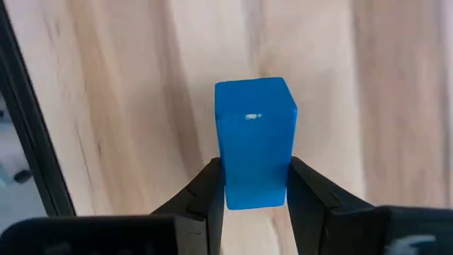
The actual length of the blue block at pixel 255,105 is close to 6 cm.
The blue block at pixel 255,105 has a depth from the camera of 8 cm.
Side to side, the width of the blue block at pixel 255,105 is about 3 cm.
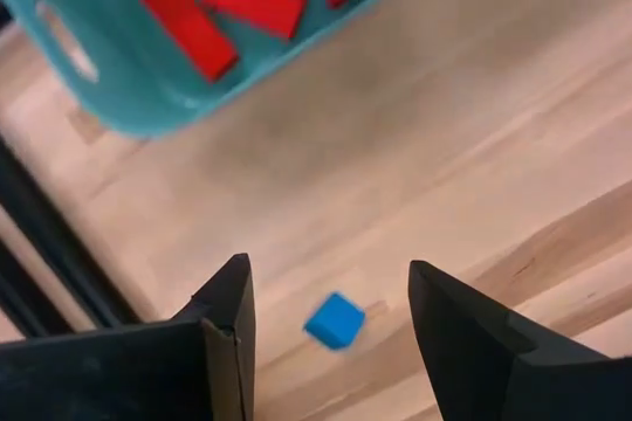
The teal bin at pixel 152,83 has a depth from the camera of 25 cm.
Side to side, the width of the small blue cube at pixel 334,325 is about 3 cm.
